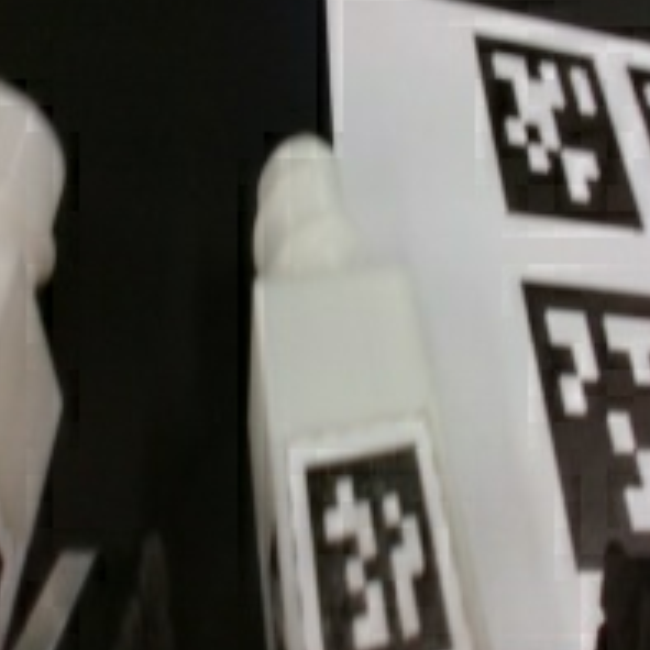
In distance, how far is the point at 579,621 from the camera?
0.374ft

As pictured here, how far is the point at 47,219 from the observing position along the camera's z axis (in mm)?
110

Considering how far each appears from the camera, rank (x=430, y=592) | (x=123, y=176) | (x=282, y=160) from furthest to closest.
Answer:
1. (x=123, y=176)
2. (x=282, y=160)
3. (x=430, y=592)

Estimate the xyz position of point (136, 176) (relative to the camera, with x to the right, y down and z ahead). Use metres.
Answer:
(-0.048, -0.022, 0.137)

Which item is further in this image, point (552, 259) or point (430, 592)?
point (552, 259)

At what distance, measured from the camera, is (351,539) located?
0.081m

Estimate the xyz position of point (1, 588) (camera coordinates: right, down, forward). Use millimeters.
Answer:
(-55, 25, 92)

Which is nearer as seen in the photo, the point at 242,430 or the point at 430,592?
the point at 430,592

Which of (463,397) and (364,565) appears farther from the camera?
(463,397)

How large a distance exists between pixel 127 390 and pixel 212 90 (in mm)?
59

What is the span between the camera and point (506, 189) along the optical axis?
157mm

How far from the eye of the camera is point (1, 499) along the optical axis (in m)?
0.090

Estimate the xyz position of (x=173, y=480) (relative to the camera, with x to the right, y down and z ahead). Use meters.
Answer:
(-0.032, 0.018, 0.111)

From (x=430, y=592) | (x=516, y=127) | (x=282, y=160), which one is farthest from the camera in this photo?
(x=516, y=127)

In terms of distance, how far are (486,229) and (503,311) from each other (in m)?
0.017

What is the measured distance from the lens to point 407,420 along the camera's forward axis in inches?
3.54

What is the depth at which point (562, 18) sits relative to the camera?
0.640 feet

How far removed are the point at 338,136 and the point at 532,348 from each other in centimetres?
6.4

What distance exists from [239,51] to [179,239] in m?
0.045

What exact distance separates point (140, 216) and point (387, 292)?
0.224 feet

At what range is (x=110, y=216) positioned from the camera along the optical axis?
132 mm

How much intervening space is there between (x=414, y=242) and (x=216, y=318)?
5.5 cm

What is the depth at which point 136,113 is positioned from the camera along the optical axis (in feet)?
0.473
